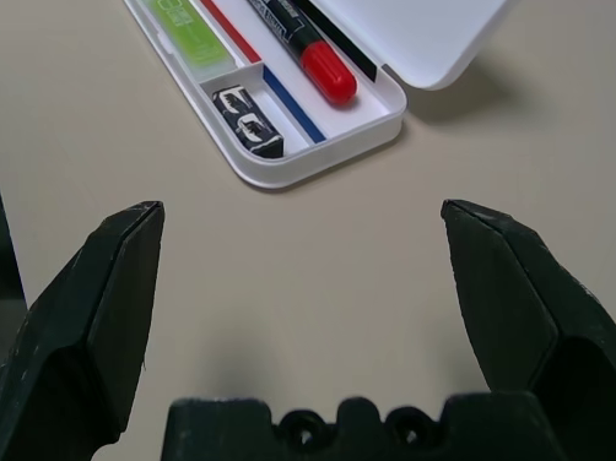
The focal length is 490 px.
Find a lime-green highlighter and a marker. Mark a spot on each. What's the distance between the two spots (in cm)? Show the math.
Lime-green highlighter: at (206, 57), depth ~ 24.0 cm
Marker: at (331, 77), depth ~ 22.8 cm
Gap in the image plane ~ 6.2 cm
Depth gap = 24.0 - 22.8 = 1.2 cm
Total distance = sqrt(gap in the image plane**2 + depth gap**2) = sqrt(6.2**2 + 1.2**2) = 6.3 cm
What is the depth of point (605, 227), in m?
0.193
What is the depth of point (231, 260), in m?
0.181
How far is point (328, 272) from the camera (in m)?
0.179
